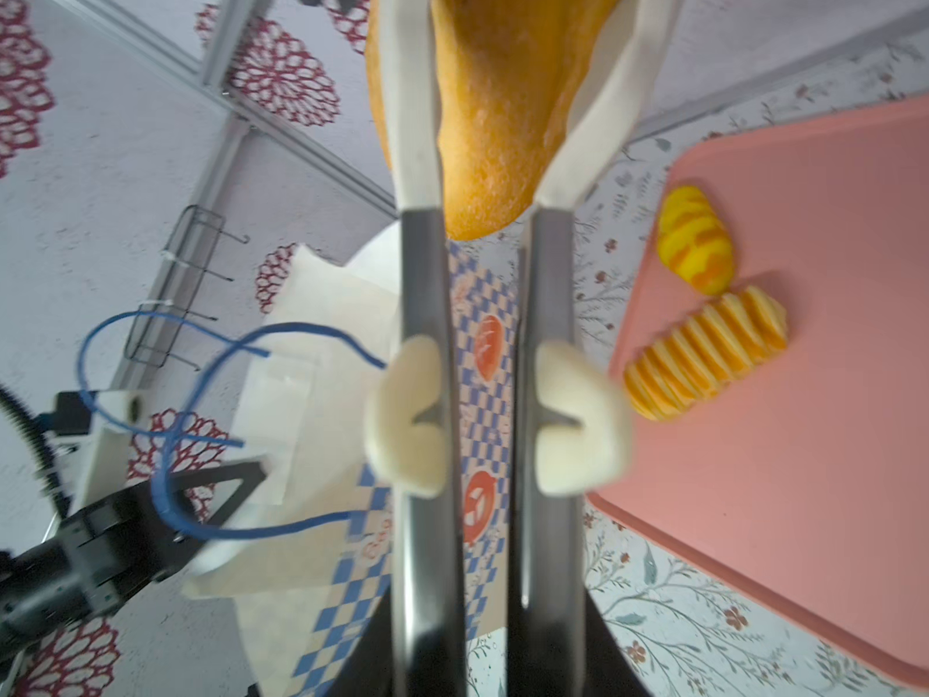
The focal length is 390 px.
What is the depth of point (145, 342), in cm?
59.8
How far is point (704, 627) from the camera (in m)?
0.305
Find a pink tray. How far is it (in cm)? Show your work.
Pixel: (838, 487)
Edges: (784, 615), (890, 105)
Apparent size = √((890 - 784)² + (615 - 105)²) = 521 px
Actual size ≈ 38.1 cm
Distance from the camera = focal length × actual size / apparent size = 390 × 38.1 / 521 = 28.5 cm
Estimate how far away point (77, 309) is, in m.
0.565
